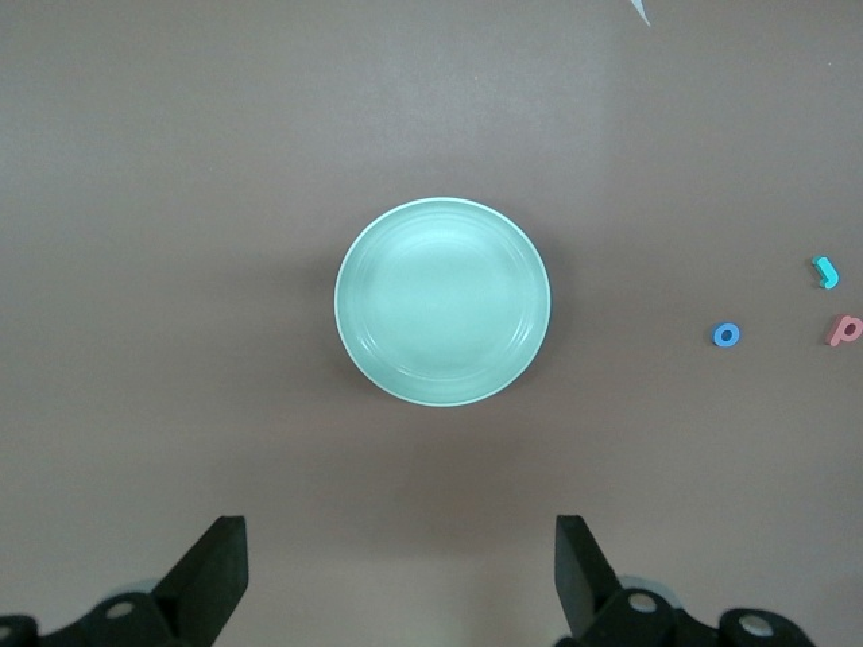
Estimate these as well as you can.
Prompt: Does the green plate @ column 445, row 295 stretch wider than 10 centimetres?
Response: Yes

Prompt: What depth does the camera see the green plate @ column 445, row 295 at? Tell me briefly.
Response: The green plate @ column 445, row 295 is at a depth of 50.3 centimetres.

